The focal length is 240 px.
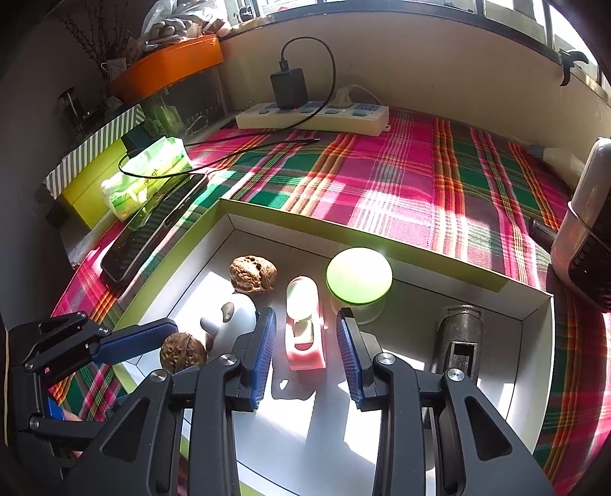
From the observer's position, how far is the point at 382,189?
0.204 metres

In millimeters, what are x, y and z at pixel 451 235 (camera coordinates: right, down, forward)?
(116, -16, 159)

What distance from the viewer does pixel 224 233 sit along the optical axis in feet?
0.614

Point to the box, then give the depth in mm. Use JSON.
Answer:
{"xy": [420, 301], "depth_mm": 131}

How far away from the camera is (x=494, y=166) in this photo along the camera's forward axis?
21.2 centimetres

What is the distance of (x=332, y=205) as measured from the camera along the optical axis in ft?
0.646

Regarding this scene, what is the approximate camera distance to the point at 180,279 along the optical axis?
0.519 ft

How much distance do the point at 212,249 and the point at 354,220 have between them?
11.7 cm

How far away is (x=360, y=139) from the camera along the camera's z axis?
270mm

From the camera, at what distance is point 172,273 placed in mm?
150

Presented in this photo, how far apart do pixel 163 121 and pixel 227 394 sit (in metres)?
0.499

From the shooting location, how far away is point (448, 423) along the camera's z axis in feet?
0.157

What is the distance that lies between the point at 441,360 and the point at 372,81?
1.414 feet

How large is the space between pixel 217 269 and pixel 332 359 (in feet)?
0.357

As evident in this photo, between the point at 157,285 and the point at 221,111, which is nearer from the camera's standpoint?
the point at 157,285

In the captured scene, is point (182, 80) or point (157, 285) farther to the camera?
point (182, 80)

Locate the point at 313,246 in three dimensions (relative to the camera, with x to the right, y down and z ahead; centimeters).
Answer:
(0.7, -0.6, 16.0)

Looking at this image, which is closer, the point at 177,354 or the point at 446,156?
the point at 177,354

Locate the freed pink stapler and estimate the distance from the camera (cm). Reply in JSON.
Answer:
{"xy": [306, 336], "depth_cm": 11.2}
